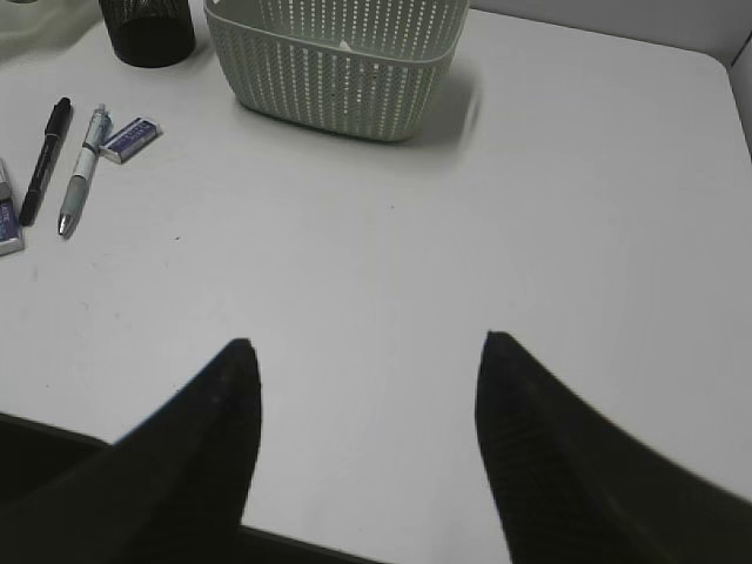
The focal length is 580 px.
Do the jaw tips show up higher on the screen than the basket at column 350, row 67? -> no
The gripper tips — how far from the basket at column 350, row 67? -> 36.1 cm
